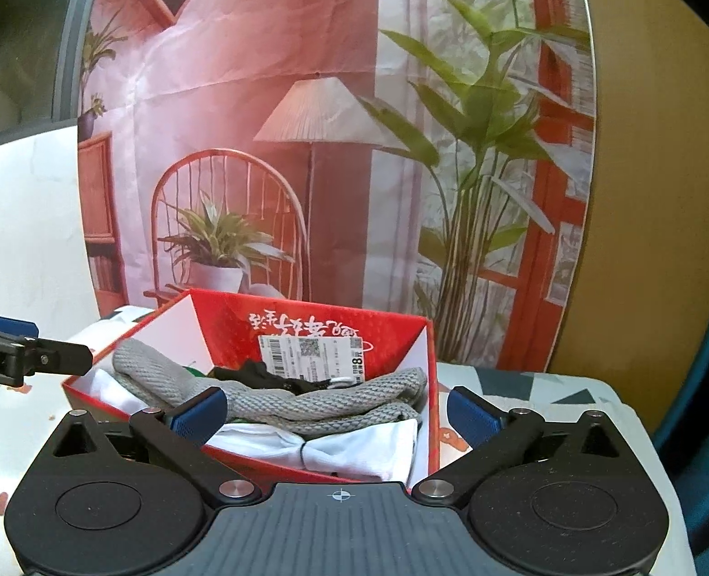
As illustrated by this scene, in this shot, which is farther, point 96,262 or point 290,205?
point 96,262

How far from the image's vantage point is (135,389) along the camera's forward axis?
0.246m

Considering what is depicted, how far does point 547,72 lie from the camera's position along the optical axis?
16.42 inches

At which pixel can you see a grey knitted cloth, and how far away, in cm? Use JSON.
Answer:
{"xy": [308, 403], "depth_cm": 23.8}

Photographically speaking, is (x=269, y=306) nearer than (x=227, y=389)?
No

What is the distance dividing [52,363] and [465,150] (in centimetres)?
58.5

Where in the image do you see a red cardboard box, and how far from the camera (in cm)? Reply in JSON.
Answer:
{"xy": [399, 331], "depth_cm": 37.1}

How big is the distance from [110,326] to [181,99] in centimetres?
49.6

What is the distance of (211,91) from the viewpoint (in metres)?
0.558

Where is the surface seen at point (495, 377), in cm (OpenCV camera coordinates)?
(22.3, 13.7, 48.5)

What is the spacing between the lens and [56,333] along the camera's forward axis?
0.881 m

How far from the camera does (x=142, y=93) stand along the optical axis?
583 mm

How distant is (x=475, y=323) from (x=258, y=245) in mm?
447

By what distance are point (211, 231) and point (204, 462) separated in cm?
68.7

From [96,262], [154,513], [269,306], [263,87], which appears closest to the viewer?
[154,513]

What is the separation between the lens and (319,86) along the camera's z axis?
51.9 cm

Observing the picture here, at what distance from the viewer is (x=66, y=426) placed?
0.197 feet

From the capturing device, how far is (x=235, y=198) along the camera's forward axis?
2.072 feet

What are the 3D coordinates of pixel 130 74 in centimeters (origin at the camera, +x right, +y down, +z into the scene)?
(-53.2, -53.8, 56.8)
